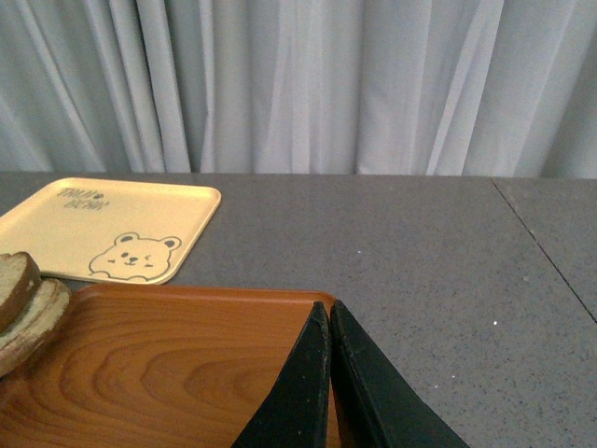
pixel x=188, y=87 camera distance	59.1 cm
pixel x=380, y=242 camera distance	49.8 cm
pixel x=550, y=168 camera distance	65.4 cm
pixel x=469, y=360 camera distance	34.7 cm
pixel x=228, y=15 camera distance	52.8 cm
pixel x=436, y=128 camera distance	58.6 cm
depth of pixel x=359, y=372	7.1 cm
